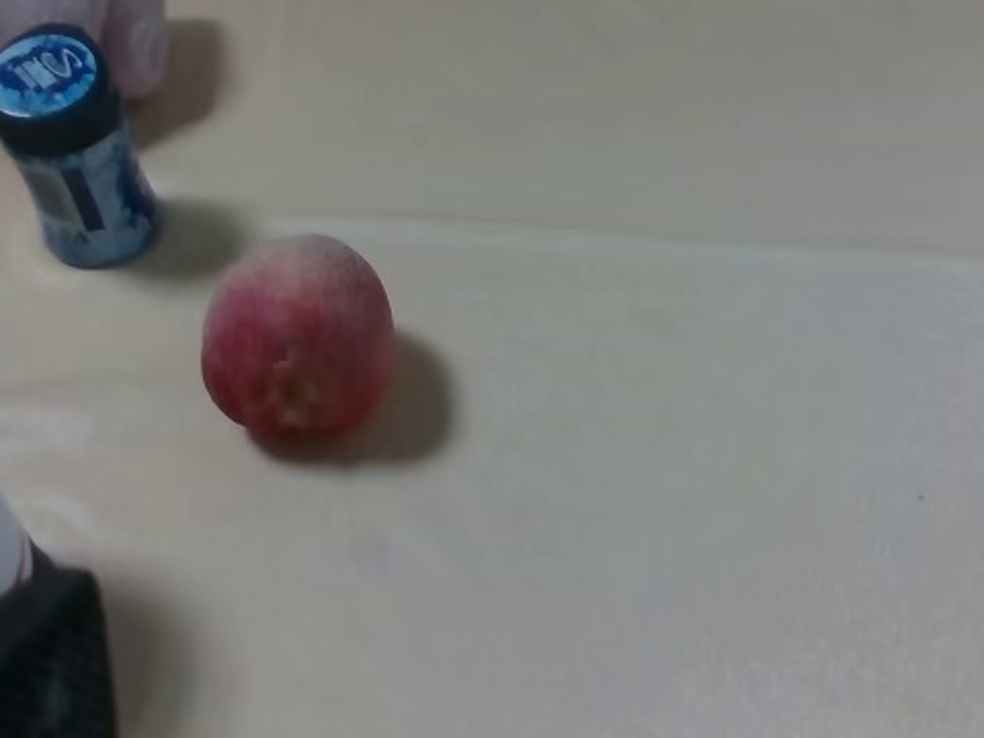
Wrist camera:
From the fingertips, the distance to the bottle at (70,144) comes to 406 millimetres.
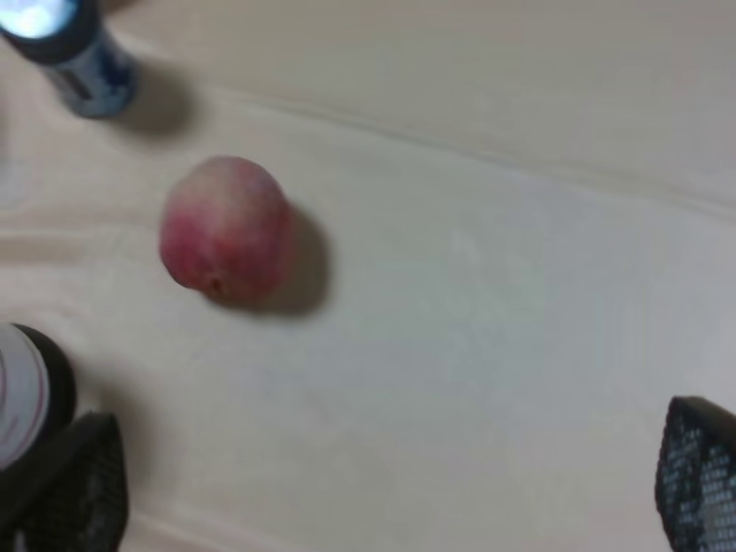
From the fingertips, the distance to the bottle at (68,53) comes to 304 millimetres.
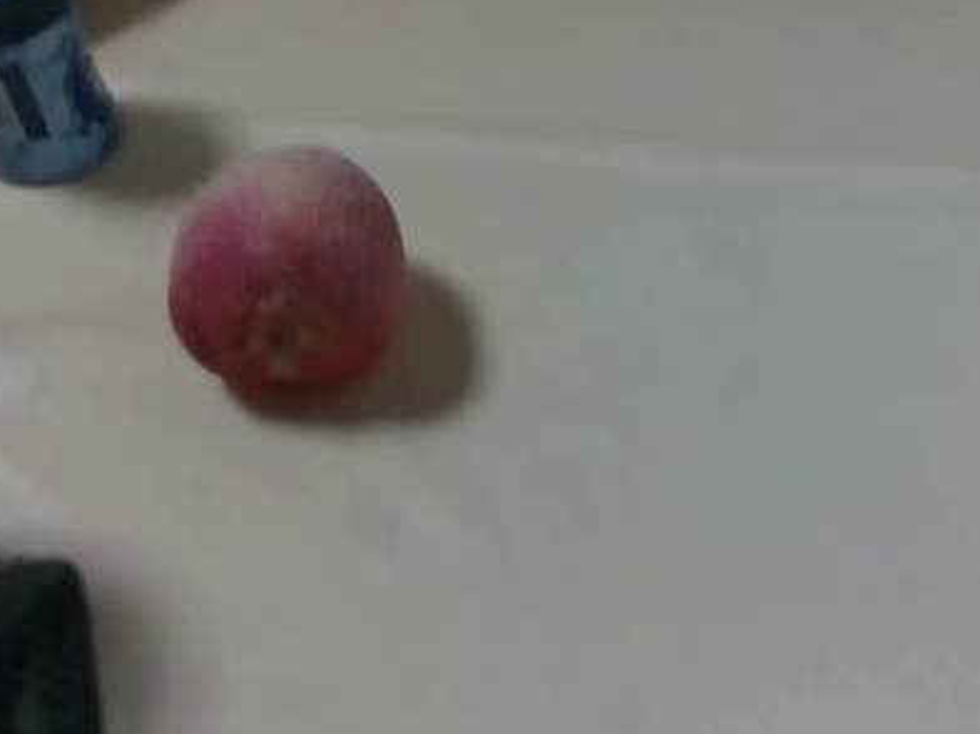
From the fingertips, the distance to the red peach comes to 310 millimetres.
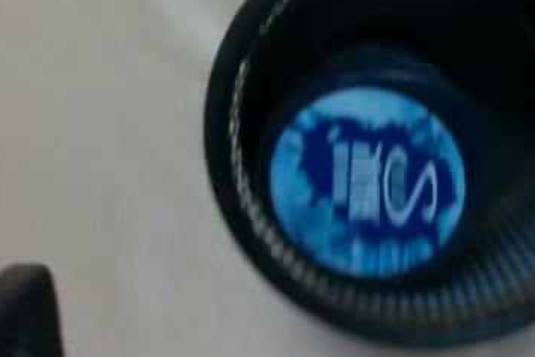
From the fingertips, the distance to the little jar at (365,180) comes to 66 millimetres.
